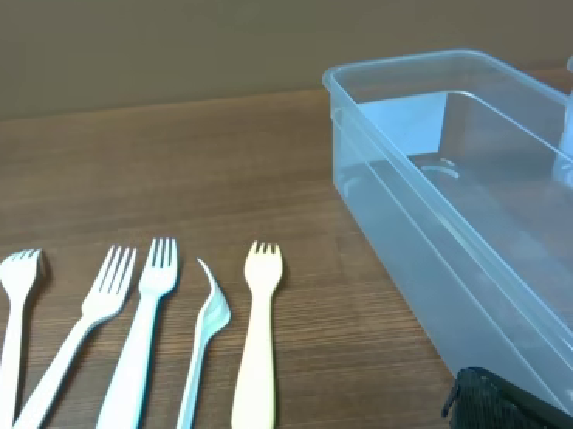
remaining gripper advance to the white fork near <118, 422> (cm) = 12.0
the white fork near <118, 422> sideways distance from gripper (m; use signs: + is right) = -0.052
